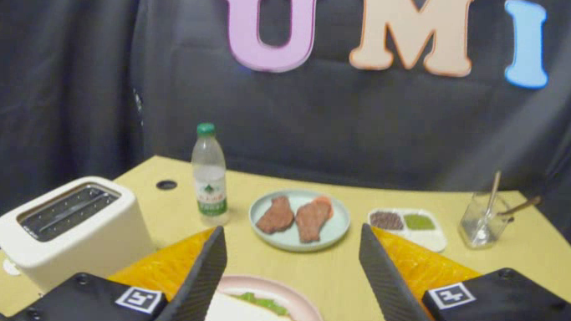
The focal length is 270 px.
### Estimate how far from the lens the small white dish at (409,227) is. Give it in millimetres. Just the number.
526

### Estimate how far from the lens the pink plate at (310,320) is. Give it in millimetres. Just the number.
316

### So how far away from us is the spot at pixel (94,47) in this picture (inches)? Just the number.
25

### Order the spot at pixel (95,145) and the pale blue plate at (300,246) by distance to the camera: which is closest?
pale blue plate at (300,246)

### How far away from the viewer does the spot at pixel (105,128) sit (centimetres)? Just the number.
77

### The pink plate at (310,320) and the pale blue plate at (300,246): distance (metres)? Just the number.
0.18

